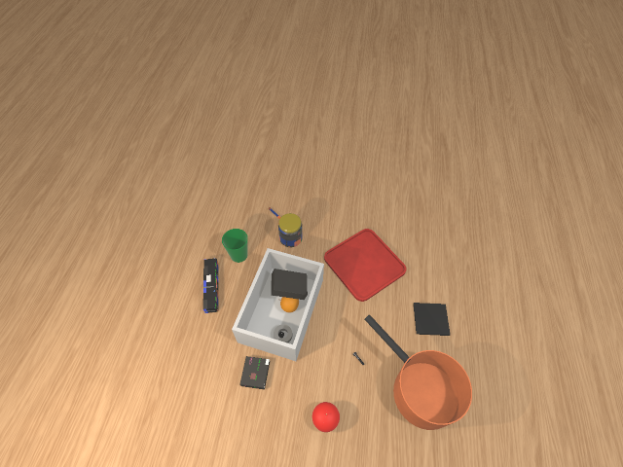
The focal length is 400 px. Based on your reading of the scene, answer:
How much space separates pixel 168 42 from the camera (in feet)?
7.361

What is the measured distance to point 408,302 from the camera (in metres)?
1.382

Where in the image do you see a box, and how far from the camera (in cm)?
[255, 373], 121.9 cm

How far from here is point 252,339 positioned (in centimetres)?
121.1

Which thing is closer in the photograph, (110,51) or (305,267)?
(305,267)

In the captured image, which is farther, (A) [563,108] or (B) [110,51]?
(B) [110,51]

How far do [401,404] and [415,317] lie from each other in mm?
302

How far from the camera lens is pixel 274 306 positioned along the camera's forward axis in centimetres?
136.4

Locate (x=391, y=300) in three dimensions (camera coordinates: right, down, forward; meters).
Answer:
(0.278, 0.230, 1.385)

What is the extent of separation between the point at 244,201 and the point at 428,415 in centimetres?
100.6

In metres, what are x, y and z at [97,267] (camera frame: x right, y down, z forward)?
(-0.771, 0.121, 1.447)

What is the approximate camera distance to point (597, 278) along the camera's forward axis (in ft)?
4.722

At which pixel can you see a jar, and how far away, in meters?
(290,230), 1.412 meters

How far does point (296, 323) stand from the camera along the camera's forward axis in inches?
52.45

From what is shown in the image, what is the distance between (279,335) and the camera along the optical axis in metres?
1.306

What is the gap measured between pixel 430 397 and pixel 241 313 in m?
0.623

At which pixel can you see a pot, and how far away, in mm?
(428, 385), 1224 mm

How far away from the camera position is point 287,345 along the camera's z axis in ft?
3.844

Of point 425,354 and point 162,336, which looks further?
point 162,336

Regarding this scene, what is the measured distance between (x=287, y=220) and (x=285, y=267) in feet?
0.550

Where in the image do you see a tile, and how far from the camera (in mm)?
(431, 319), 1338 mm
